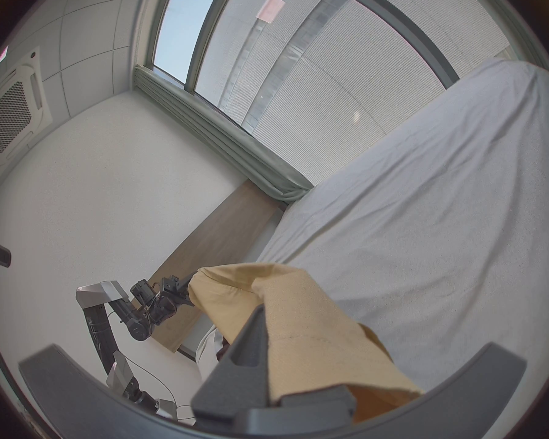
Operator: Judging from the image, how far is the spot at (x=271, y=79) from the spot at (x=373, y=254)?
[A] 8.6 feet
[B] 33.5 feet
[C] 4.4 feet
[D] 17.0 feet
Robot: C
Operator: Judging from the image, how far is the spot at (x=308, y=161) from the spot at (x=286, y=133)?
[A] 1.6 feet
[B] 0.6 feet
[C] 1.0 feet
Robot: C
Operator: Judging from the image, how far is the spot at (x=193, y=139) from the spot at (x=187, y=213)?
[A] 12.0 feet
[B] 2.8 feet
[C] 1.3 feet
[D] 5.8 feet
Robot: B
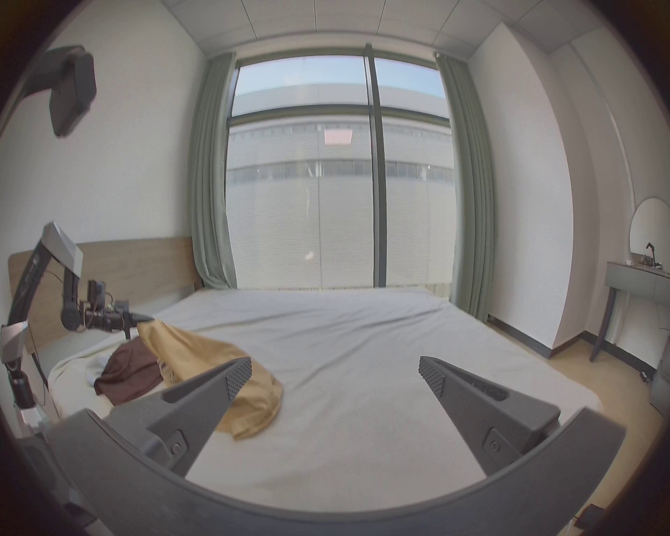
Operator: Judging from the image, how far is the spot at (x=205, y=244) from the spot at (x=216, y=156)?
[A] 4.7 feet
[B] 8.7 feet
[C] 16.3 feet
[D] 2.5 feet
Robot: D
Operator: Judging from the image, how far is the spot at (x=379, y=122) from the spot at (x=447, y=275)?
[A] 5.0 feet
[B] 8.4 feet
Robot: A
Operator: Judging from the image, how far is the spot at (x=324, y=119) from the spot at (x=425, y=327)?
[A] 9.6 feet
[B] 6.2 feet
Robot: B
